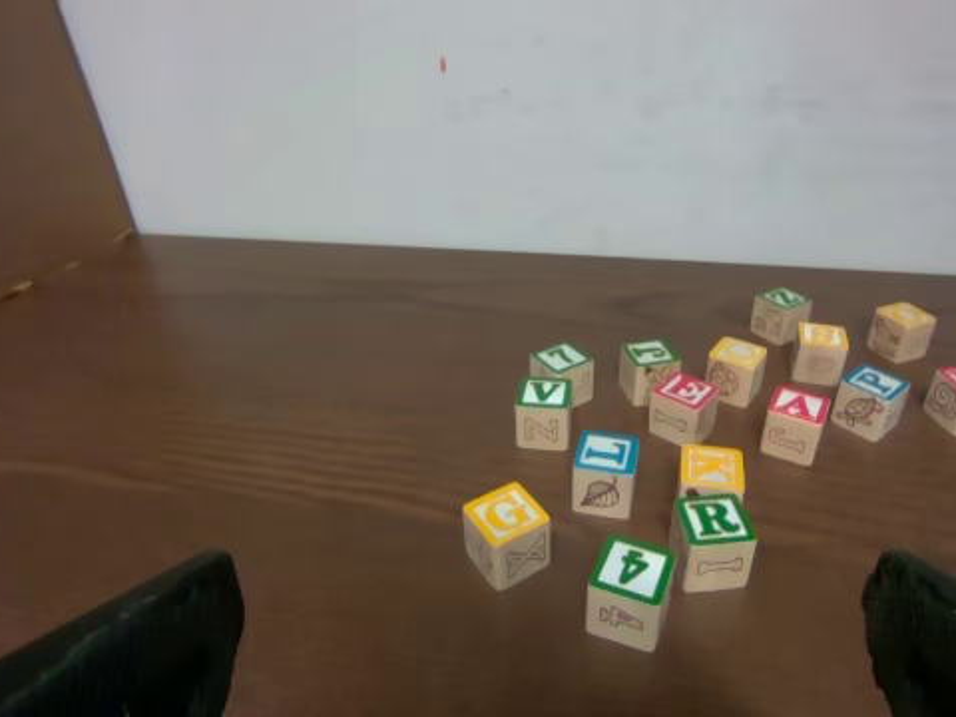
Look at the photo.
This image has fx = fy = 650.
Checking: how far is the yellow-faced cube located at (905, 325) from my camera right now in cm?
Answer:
43.8
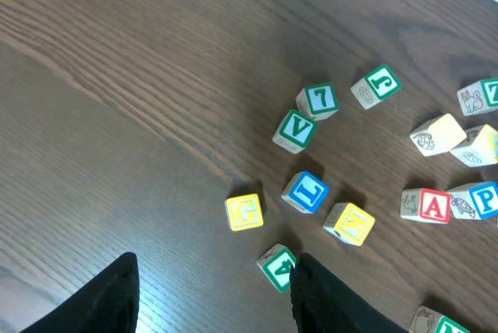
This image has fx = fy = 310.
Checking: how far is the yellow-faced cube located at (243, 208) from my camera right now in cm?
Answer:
29.1
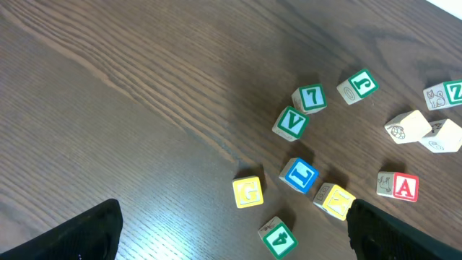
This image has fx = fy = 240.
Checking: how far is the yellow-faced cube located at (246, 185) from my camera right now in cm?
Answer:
26.3
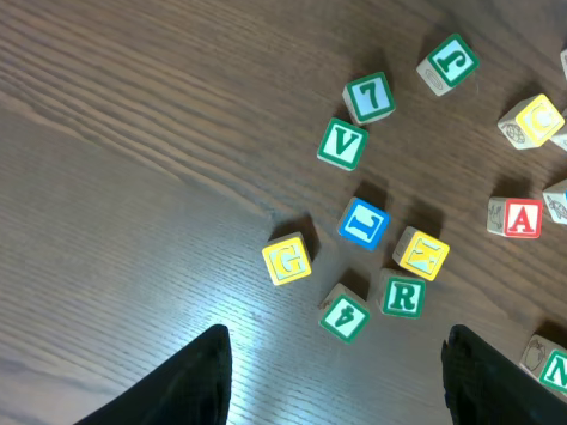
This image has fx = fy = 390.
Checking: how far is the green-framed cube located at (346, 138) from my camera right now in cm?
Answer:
28.6
